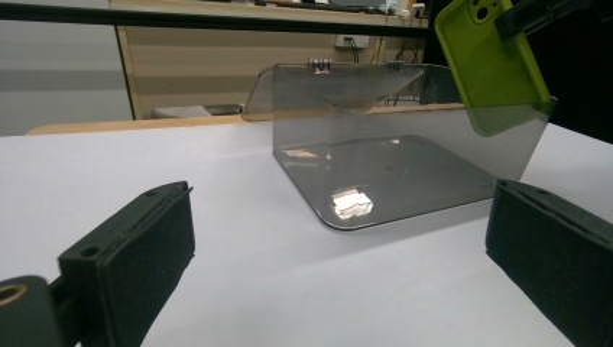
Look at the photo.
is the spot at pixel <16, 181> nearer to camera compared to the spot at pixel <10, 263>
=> no
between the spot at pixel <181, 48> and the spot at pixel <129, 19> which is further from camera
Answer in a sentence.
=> The spot at pixel <181, 48> is deeper.
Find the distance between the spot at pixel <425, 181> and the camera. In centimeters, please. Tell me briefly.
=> 25.5 cm or so.
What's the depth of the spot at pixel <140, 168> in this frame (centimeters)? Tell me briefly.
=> Depth: 31.1 cm.
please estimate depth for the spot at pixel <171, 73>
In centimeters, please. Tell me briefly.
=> Close to 130.3 cm.
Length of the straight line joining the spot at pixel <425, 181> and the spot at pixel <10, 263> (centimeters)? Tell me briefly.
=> ~29.3 cm
